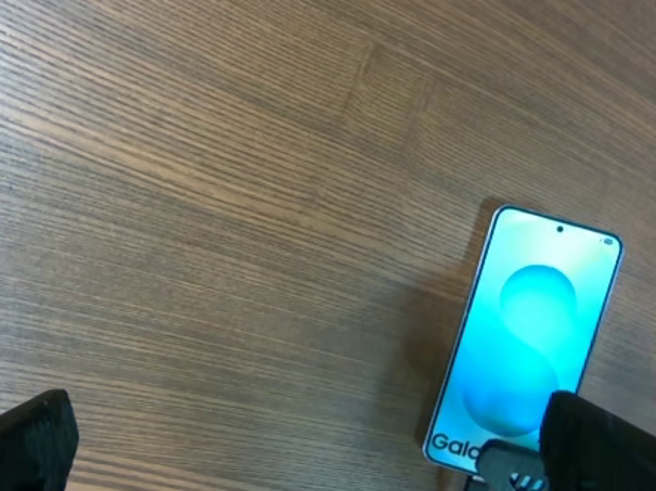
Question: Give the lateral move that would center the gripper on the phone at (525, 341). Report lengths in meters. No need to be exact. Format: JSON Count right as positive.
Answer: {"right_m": 0.12}

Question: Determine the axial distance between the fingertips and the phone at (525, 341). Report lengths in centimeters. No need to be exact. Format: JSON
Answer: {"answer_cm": 15}

